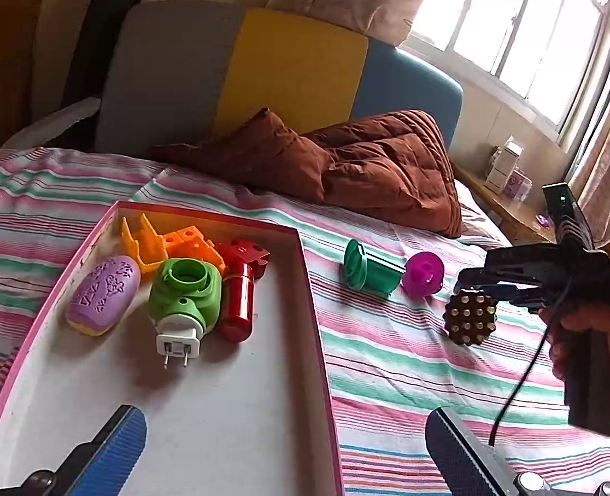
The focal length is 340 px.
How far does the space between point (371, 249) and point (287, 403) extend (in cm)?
27.8

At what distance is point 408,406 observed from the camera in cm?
24.0

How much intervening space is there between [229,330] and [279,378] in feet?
0.161

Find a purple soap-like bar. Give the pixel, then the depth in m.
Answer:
[103,295], 0.201 m

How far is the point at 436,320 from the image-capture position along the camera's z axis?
14.12 inches

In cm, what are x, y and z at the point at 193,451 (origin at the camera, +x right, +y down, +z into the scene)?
(-6.3, 11.4, 15.8)

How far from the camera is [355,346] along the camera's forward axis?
0.276 m

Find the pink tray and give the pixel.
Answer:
(321, 343)

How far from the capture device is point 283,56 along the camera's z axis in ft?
2.915

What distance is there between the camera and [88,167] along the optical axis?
0.411 m

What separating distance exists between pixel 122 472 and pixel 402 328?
0.298 m

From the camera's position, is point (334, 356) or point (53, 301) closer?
point (53, 301)

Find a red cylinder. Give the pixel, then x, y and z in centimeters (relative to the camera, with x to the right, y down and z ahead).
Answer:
[236, 304], at (-5.0, 4.1, 23.7)

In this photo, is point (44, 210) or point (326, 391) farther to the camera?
point (44, 210)

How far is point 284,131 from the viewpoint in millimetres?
451

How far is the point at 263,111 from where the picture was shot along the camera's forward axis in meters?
0.446

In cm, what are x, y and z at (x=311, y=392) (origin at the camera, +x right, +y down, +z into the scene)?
(0.5, 9.5, 20.7)

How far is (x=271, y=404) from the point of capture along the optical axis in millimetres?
201

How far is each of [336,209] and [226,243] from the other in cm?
22.3

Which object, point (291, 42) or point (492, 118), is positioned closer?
point (291, 42)
